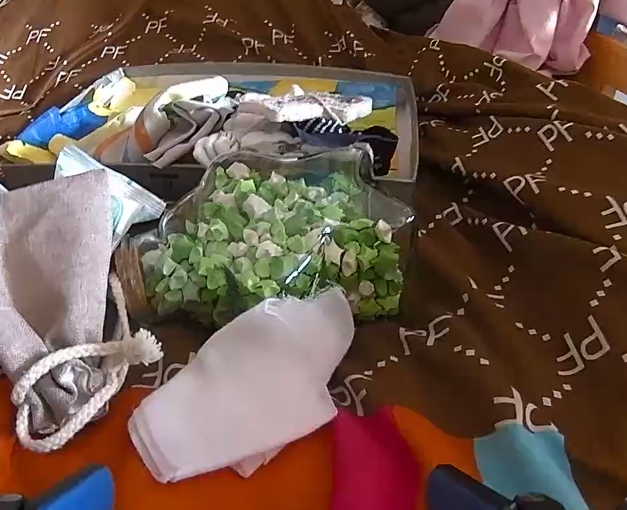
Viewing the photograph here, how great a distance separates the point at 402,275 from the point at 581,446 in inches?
5.35

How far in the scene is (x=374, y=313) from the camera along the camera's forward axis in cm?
27.7

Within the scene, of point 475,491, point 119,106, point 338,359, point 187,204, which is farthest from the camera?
point 119,106

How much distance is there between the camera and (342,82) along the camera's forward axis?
21.46 inches

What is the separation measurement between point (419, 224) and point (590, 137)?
15.2cm

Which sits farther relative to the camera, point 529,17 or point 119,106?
point 119,106

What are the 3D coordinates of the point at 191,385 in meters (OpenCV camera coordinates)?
(-0.054, 0.057, 0.208)

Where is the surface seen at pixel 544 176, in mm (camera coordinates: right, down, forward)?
(166, -62, 324)

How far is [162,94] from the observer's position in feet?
1.154

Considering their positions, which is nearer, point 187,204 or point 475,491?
point 475,491

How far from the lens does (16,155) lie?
375mm

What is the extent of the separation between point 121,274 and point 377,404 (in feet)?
0.498

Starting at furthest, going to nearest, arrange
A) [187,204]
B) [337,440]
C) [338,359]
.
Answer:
[187,204]
[338,359]
[337,440]

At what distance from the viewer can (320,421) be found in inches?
8.13

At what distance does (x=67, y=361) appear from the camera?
190 millimetres

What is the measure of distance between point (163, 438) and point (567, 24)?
21.73 inches

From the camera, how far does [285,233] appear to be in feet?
0.887

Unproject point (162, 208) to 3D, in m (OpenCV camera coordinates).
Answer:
(-0.096, -0.032, 0.307)

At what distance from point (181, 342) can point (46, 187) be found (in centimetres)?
11.8

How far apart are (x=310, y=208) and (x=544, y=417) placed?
171 millimetres

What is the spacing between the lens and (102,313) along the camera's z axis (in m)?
0.220

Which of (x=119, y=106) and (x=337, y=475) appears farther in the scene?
(x=119, y=106)

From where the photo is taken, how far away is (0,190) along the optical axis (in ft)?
0.895
